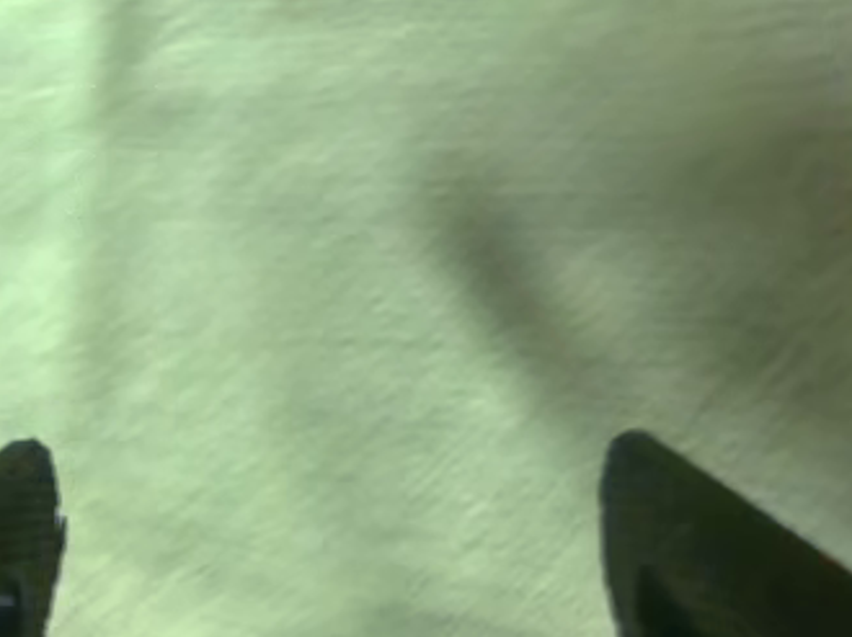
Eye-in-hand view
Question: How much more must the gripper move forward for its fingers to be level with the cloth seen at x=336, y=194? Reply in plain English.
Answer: The remaining forward travel before the fingers are even with the cloth seen at x=336, y=194 is 0.080 m.

